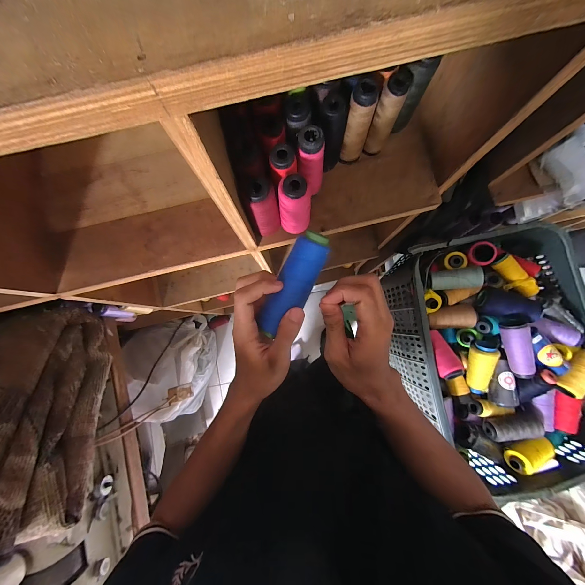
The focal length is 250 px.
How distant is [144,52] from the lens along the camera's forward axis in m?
0.12

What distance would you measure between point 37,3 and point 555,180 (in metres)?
0.65

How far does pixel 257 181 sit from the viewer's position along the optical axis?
0.30m

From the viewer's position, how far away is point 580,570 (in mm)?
958

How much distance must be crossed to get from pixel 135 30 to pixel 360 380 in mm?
289

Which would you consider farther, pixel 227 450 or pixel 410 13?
pixel 227 450

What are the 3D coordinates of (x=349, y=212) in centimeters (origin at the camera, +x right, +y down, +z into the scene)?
(9.5, -13.3, 40.8)

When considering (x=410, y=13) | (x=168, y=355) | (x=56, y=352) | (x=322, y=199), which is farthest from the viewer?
(x=168, y=355)

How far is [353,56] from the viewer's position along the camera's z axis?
13.8cm

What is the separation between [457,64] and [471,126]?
3.38 inches

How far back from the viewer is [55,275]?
1.320 feet

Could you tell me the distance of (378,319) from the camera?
218 millimetres

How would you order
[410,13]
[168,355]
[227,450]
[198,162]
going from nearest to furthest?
[410,13]
[198,162]
[227,450]
[168,355]

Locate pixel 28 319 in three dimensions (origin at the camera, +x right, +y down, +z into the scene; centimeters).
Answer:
(-50.4, 5.1, 47.0)

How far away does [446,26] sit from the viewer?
0.13 m

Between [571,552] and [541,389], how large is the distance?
1.14m

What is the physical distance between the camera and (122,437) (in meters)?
0.62

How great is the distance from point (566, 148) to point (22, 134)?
67.3 centimetres

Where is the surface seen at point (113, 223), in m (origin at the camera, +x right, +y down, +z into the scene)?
(-0.300, -0.116, 0.413)

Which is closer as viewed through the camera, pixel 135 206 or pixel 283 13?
pixel 283 13

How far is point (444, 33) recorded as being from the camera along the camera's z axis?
0.14 meters

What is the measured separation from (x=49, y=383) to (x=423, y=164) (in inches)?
29.94

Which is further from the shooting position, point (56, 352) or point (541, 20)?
point (56, 352)
